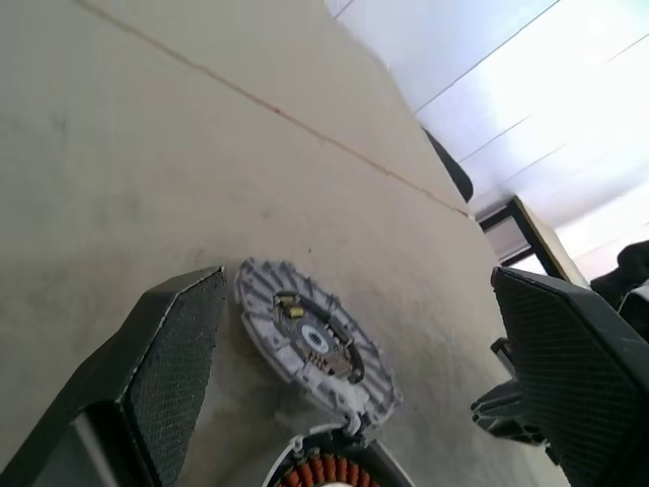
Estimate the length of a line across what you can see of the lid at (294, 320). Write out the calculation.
Physical size ≈ 8.8 cm
Opposite edges: (245, 260), (380, 423)
Size in the image = √((380 − 245)² + (423 − 260)²) = 212 px
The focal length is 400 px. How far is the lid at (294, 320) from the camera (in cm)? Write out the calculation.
Distance = focal length × physical size ÷ size in the image = 400 × 8.8 ÷ 212 = 16.6 cm
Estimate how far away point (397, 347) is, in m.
0.255
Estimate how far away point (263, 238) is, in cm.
20.6
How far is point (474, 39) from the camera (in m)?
0.857
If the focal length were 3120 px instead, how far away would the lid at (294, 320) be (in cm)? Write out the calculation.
Distance = focal length × physical size ÷ size in the image = 3120 × 8.8 ÷ 212 = 129.5 cm
